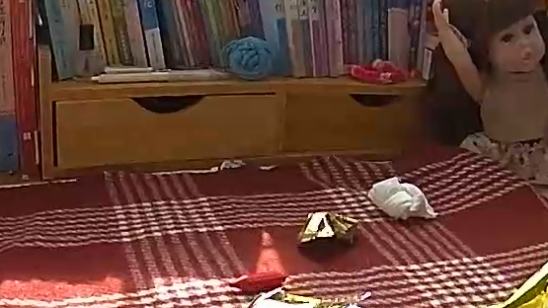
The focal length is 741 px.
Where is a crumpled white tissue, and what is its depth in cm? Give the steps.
Position in the image: (398, 198)
Endpoints: (371, 187), (434, 216)
Span in the image = sqrt((434 - 371)**2 + (216 - 187)**2) = 69 px
Real span ~ 6.4 cm
Distance = focal length * real span / span in the image = 741 * 6.4 / 69 = 68.7 cm
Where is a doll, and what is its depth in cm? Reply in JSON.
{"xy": [516, 76], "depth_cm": 73.4}
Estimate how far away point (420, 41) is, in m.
0.840
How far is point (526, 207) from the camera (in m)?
0.675
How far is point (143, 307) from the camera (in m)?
0.495
